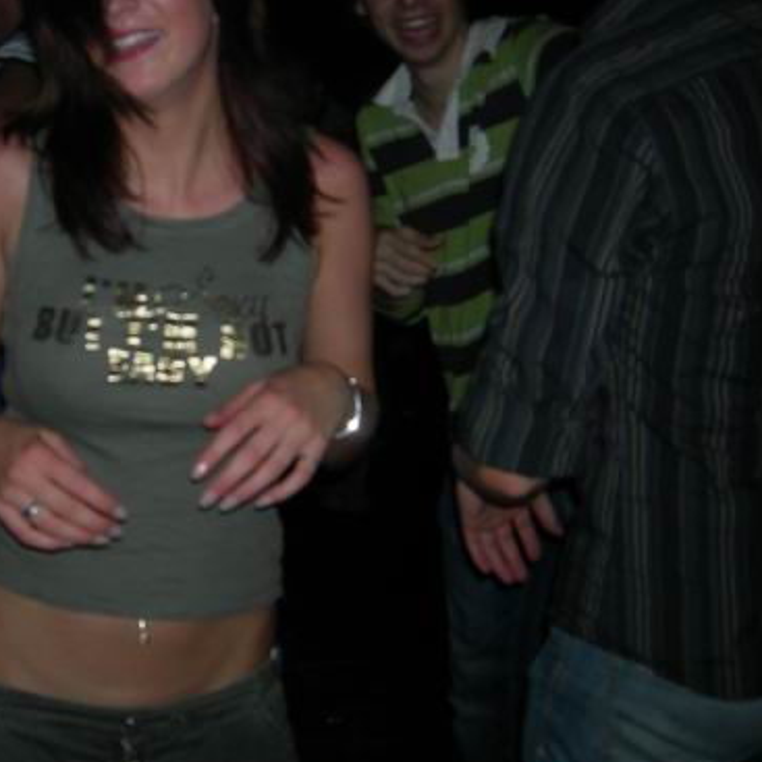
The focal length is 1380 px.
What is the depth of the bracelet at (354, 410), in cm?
117.0
